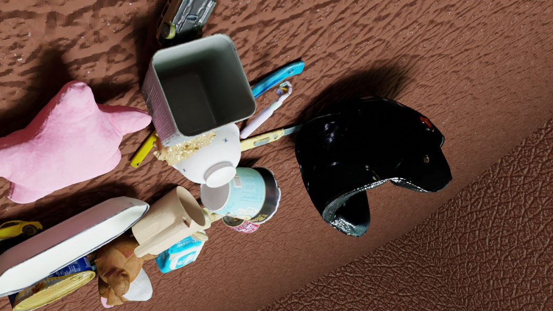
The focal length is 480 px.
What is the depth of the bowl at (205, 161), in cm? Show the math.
Opposite edges: (182, 174), (238, 128)
True size ≈ 11.1 cm
Size in pixels = √((238 - 182)² + (174 - 128)²) = 72 px
Depth = focal length · true size / size in pixels = 480 · 11.1 / 72 = 74.0 cm
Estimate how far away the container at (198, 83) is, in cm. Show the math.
Opposite edges: (146, 105), (243, 70)
True size ≈ 11.3 cm
Size in pixels = √((243 - 146)² + (105 - 70)²) = 103 px
Depth = focal length · true size / size in pixels = 480 · 11.3 / 103 = 52.7 cm
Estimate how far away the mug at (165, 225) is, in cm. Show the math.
Opposite edges: (134, 252), (204, 215)
True size ≈ 13.6 cm
Size in pixels = √((204 - 134)² + (252 - 215)²) = 79 px
Depth = focal length · true size / size in pixels = 480 · 13.6 / 79 = 82.6 cm
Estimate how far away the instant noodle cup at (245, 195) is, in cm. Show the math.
Opposite edges: (200, 195), (280, 195)
True size ≈ 14.7 cm
Size in pixels = 280 - 200 = 80 px
Depth = focal length · true size / size in pixels = 480 · 14.7 / 80 = 88.2 cm
